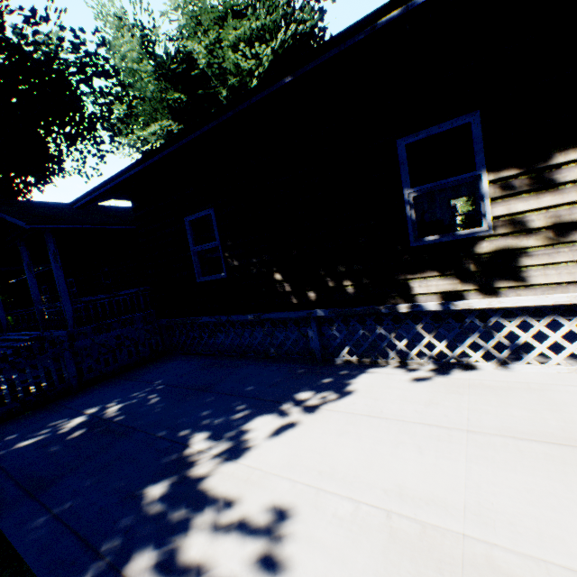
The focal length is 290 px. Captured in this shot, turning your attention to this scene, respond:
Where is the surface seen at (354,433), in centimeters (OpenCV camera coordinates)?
(76, 166, 331)

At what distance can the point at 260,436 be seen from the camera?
3566mm

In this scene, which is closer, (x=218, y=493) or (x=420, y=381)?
(x=218, y=493)

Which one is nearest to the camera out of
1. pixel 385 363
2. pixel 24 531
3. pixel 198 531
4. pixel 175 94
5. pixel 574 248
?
pixel 198 531

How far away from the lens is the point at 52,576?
7.29ft

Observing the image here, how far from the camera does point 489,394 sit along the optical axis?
11.8ft

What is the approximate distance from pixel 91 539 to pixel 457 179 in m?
5.65

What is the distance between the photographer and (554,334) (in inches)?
149

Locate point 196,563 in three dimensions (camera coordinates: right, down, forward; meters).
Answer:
(-0.67, 2.02, 2.13)

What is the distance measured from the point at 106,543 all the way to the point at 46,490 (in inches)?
57.6

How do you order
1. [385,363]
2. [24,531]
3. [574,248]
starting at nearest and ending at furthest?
[24,531], [574,248], [385,363]

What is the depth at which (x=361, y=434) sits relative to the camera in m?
3.27

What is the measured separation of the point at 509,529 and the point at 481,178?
378 centimetres

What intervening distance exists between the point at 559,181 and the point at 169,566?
546cm

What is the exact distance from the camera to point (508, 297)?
12.7 ft

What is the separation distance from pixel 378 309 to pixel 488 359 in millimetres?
1852

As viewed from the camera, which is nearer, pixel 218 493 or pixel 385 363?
pixel 218 493

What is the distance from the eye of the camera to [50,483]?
3375 millimetres

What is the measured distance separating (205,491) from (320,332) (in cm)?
339

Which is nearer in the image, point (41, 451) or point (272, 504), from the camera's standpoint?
point (272, 504)

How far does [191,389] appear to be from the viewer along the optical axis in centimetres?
546

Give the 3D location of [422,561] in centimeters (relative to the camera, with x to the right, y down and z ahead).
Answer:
(87, 177, 188)

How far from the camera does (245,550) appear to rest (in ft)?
7.08
